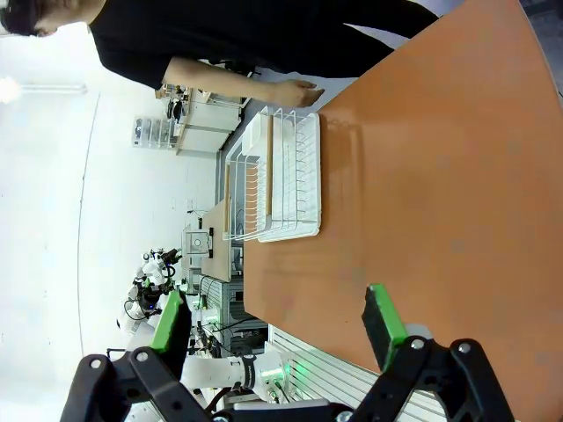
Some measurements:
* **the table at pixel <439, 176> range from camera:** 442 millimetres.
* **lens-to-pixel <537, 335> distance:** 276 millimetres.
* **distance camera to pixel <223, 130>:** 5453 millimetres.
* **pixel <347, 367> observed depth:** 742 millimetres.
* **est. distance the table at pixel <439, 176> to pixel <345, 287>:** 315 millimetres.
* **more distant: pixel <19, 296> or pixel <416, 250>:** Pixel <19, 296>.
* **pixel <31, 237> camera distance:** 4571 millimetres.
